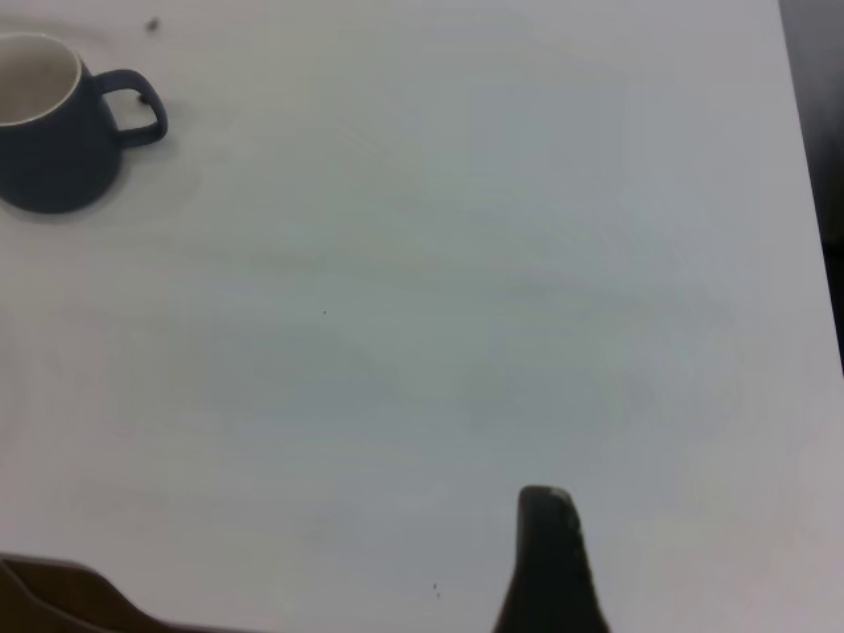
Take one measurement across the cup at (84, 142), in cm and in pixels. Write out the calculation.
Real span: about 10.0 cm
Endpoints: (84, 63), (84, 207)
Apparent span = 207 - 63 = 144 px
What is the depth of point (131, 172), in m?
0.573
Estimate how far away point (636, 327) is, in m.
0.532
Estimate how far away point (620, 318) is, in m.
0.535
